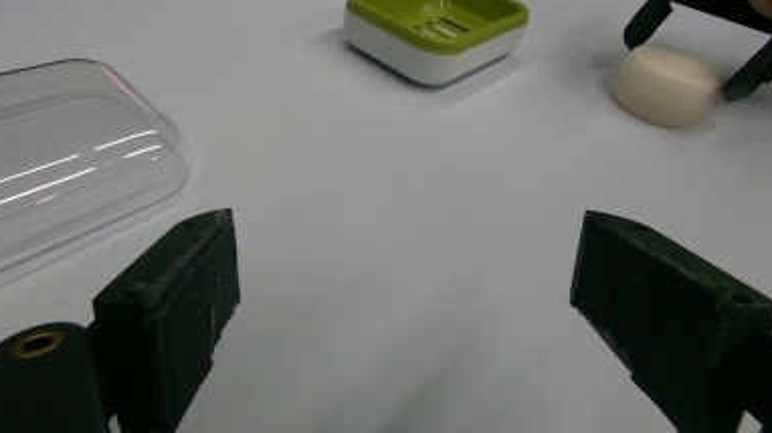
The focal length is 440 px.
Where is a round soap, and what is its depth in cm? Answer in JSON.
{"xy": [665, 85], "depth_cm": 30.0}
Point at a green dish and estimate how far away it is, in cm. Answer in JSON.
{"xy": [441, 11], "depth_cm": 37.2}
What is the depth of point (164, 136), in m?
0.224
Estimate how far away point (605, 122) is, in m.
0.312
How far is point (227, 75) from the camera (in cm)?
27.6
